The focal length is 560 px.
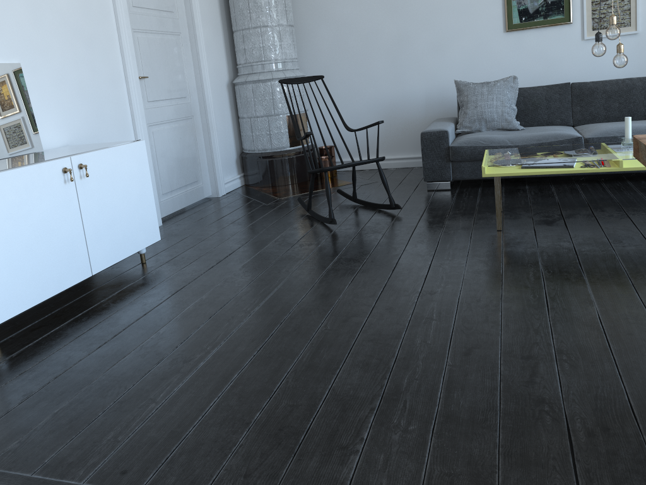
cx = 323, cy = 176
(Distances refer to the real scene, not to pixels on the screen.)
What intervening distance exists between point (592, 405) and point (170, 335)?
158 cm

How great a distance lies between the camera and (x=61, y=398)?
74.8 inches

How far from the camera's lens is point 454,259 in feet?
9.27

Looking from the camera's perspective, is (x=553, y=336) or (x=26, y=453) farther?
(x=553, y=336)

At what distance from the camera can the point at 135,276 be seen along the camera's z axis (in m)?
3.11

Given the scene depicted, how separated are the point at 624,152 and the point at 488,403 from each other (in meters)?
8.73

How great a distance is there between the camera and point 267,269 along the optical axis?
2992mm

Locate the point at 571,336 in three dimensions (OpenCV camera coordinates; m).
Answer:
(0.87, 0.56, 1.94)

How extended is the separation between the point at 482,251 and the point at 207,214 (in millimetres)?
2360

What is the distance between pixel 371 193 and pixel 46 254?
8.72ft

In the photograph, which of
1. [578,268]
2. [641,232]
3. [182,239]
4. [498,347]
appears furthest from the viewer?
[182,239]

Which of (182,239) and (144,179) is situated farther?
(182,239)

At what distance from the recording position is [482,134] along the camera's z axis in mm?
4531

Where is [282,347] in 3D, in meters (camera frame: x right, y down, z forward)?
(-0.15, 0.64, 2.10)

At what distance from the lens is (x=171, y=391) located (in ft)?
6.11

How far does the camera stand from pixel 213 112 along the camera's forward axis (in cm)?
511

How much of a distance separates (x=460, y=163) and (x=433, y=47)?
1.51 meters

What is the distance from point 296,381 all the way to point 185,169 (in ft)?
10.5

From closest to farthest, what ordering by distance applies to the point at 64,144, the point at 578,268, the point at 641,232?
the point at 578,268
the point at 641,232
the point at 64,144

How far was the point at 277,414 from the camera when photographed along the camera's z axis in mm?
1672

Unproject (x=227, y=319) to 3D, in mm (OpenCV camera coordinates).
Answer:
(-412, 618, 2393)

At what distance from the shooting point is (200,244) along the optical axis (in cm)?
363

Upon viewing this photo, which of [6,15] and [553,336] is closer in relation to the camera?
[553,336]
